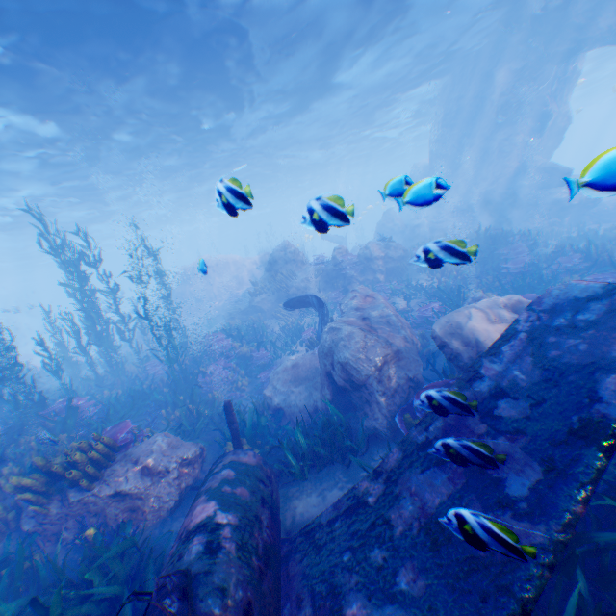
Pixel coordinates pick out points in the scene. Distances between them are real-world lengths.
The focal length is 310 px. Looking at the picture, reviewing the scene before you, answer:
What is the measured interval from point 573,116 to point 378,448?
83754 mm

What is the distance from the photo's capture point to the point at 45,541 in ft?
19.3

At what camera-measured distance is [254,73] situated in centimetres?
1504

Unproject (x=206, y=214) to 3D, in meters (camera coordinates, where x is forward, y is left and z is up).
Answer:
(49.00, 16.15, 14.93)

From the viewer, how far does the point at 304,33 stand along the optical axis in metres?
13.2

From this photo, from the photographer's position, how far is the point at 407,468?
14.2 ft

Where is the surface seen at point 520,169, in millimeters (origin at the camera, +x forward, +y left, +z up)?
(21359, -14718, 9578)

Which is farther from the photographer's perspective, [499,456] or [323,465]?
[323,465]

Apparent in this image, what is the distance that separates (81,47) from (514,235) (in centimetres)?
1928

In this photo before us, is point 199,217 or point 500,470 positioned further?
point 199,217

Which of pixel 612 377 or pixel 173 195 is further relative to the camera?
pixel 173 195

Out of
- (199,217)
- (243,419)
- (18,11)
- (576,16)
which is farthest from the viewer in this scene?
(199,217)

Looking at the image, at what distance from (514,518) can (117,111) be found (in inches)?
785

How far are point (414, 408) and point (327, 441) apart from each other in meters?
2.12

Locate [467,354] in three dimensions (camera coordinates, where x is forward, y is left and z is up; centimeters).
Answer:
(624, -323, -95)

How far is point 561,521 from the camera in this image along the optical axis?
2.75 m

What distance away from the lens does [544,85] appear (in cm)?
1847

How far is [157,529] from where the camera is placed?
18.9ft

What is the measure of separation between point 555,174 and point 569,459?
76.2 ft

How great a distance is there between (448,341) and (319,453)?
3581 millimetres

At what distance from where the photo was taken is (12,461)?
7684mm

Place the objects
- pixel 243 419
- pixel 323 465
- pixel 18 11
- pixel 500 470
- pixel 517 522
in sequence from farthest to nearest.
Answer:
pixel 18 11, pixel 243 419, pixel 323 465, pixel 500 470, pixel 517 522

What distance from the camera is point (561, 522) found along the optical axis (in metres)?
2.74
